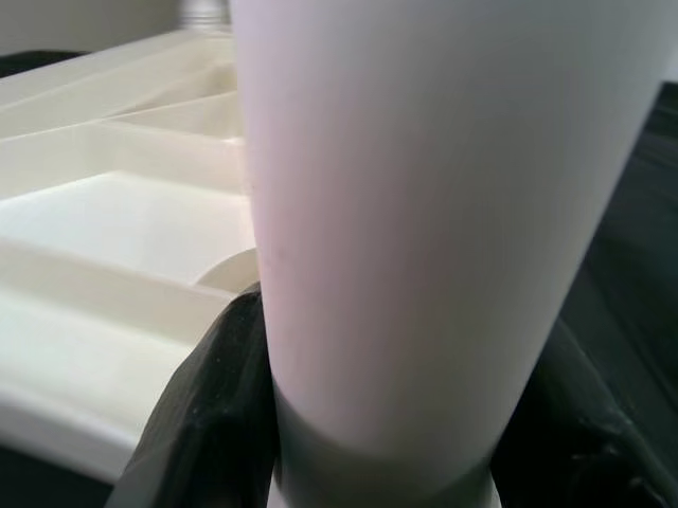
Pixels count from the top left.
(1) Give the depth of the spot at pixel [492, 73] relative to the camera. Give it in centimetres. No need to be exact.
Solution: 4
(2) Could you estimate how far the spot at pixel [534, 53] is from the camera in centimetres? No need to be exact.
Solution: 4
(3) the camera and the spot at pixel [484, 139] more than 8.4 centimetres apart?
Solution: No
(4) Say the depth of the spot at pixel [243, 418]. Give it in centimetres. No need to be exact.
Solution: 6
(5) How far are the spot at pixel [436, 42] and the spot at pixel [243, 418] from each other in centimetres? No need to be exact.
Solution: 5
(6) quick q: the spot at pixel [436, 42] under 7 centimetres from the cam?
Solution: Yes
